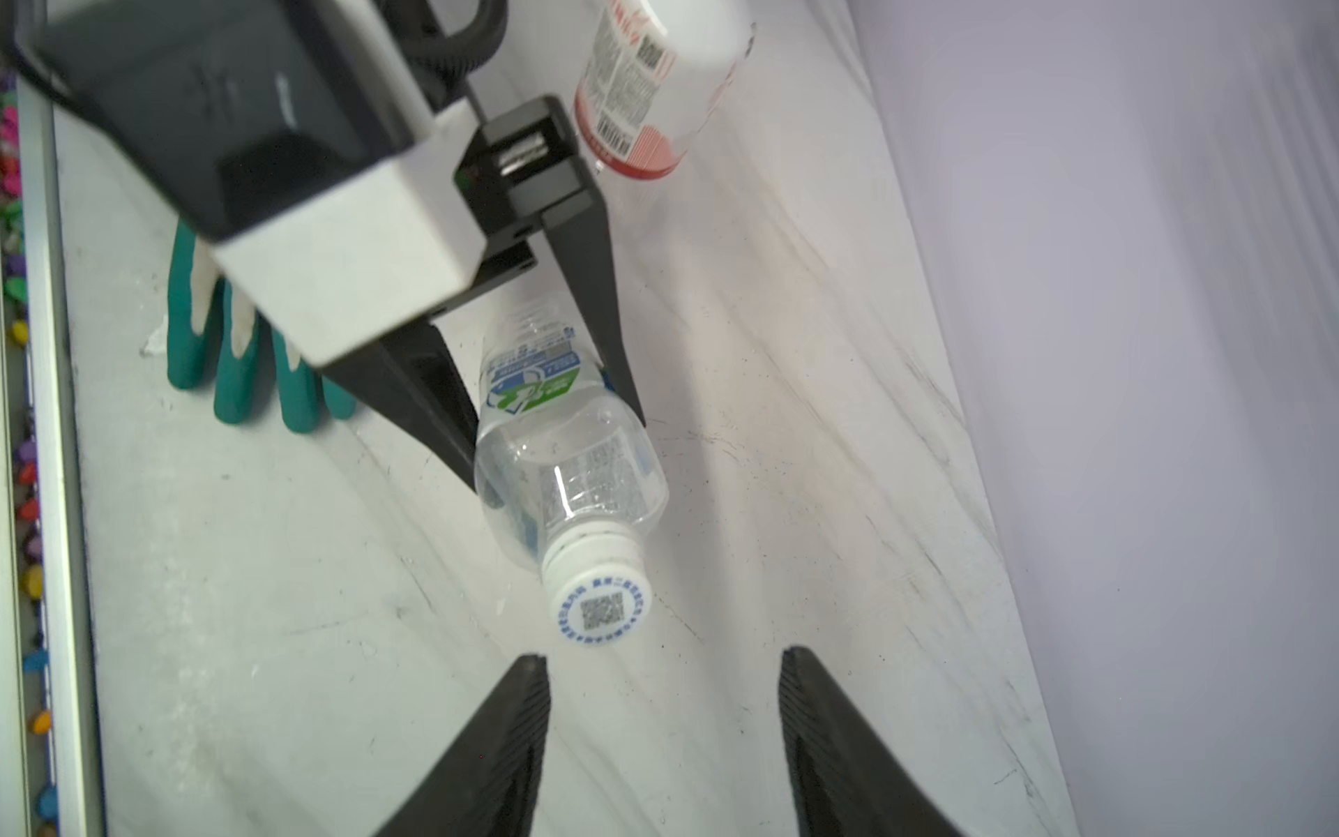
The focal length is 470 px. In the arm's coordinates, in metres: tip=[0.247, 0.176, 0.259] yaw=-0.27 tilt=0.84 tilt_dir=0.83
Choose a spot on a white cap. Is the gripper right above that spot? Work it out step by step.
White cap: at (601, 605)
Where the gripper would land: (601, 642)
Gap right in the image: about -0.003 m
Gap up in the image: about 0.010 m
Image right, in the arm's axes = (cos(yaw), sin(yaw)) = (cos(-0.27), sin(-0.27)) = (0.964, -0.267)
Image up, in the arm's axes = (-sin(yaw), cos(yaw)) = (0.267, 0.964)
Move = gap right * image right + gap up * image up = -0.003 * (0.964, -0.267) + 0.010 * (0.267, 0.964) = (0.000, 0.010) m
New position = tip + move = (0.247, 0.176) + (0.000, 0.010) = (0.247, 0.186) m
Length of the move = sqrt(0.000^2 + 0.010^2) = 0.010 m
Lined up (within 0.02 m)? 0.010 < 0.02, so yes
